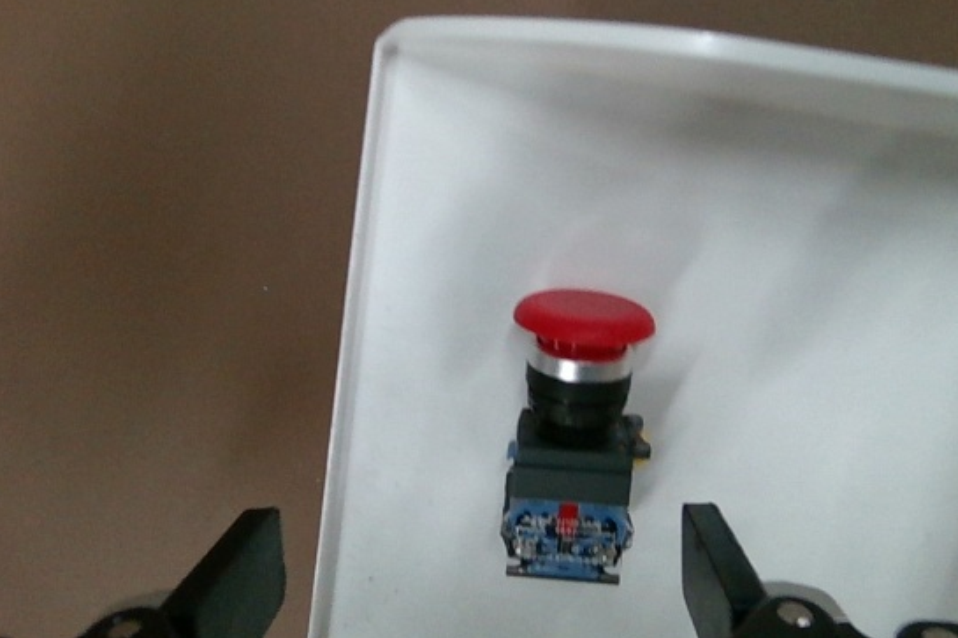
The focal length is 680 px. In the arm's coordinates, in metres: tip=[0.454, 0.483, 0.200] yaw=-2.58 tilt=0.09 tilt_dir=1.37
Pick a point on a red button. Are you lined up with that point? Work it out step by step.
Red button: at (577, 435)
Where the gripper would land: (508, 404)
Offset right in the image ≈ 0.023 m
Offset up in the image ≈ -0.003 m
Image right, in the arm's axes = (cos(yaw), sin(yaw)) = (cos(-2.58), sin(-2.58)) = (-0.846, -0.533)
Image up, in the arm's axes = (-sin(yaw), cos(yaw)) = (0.533, -0.846)
Move = offset right × image right + offset up × image up = 0.023 × (-0.846, -0.533) + (-0.003) × (0.533, -0.846) = (-0.021, -0.010) m
Goal = tip + move = (0.454, 0.483) + (-0.021, -0.010) = (0.433, 0.473) m
Distance to move = √((-0.021)² + (-0.010)²) = 0.023 m
Lined up (within 0.02 m)? 0.023 ≥ 0.02, so no
